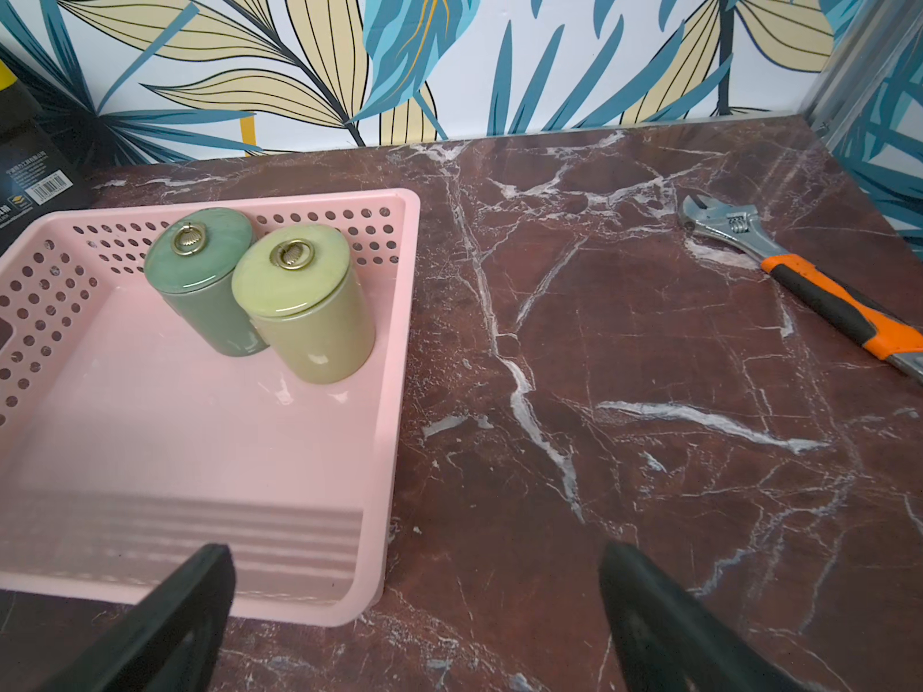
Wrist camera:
For the yellow-green tea canister at 295,279 versus the green tea canister at 199,248, the item nearer the tool tip is the yellow-green tea canister.
The lateral correction needed for the pink basket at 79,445 is to the left.
To be level with the pink basket, the gripper must still advance 17.4 centimeters.
